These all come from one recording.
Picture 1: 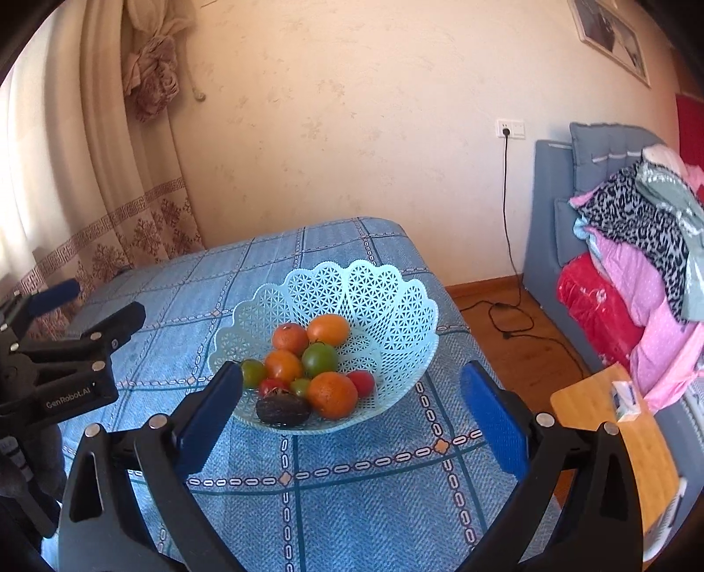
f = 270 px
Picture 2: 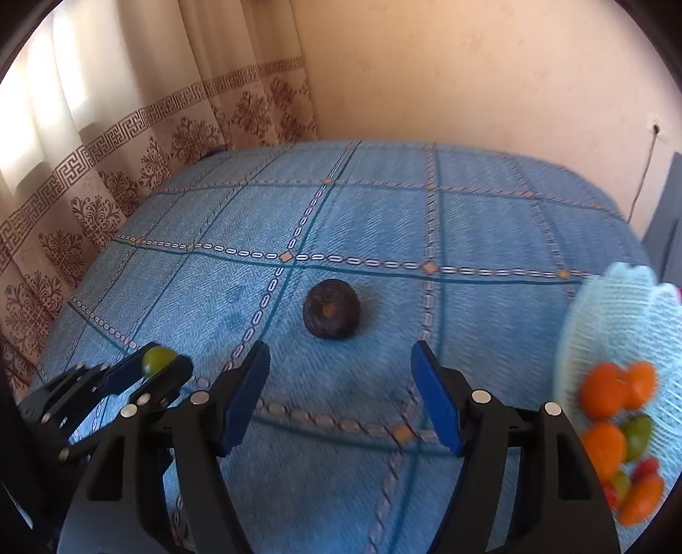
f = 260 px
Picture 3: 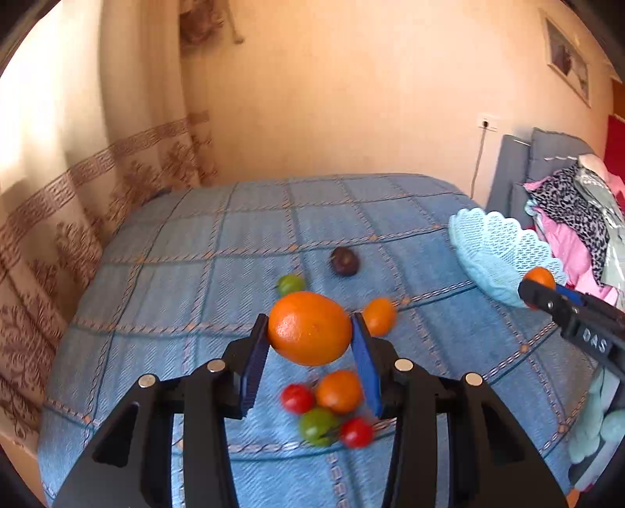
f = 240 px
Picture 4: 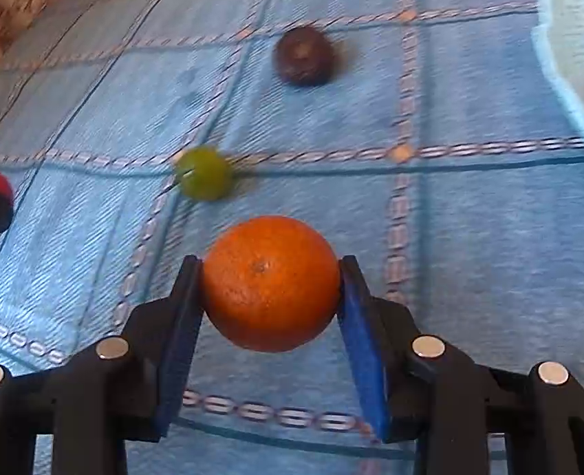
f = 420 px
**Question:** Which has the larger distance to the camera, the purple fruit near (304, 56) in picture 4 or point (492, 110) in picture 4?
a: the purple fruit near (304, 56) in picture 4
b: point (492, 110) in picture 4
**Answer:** a: the purple fruit near (304, 56) in picture 4

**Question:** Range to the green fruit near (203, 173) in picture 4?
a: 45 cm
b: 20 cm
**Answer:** b: 20 cm

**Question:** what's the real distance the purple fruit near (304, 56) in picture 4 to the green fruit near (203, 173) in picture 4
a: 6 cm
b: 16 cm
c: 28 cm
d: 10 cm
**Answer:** d: 10 cm

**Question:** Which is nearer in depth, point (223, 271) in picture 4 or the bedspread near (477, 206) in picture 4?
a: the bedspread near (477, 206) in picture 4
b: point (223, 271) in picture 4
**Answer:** b: point (223, 271) in picture 4

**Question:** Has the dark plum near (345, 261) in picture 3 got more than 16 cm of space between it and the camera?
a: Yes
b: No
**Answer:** a: Yes

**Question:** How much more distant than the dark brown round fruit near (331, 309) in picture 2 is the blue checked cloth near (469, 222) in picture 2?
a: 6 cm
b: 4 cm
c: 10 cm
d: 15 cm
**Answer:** a: 6 cm

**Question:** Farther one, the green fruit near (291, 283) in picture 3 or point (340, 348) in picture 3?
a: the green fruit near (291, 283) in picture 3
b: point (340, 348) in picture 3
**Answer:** a: the green fruit near (291, 283) in picture 3

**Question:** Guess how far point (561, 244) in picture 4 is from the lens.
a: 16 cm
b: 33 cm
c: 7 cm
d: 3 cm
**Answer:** a: 16 cm

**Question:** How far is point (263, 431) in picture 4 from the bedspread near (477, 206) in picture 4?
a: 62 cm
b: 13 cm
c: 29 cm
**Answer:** b: 13 cm

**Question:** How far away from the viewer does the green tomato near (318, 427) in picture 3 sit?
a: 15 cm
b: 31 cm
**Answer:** a: 15 cm

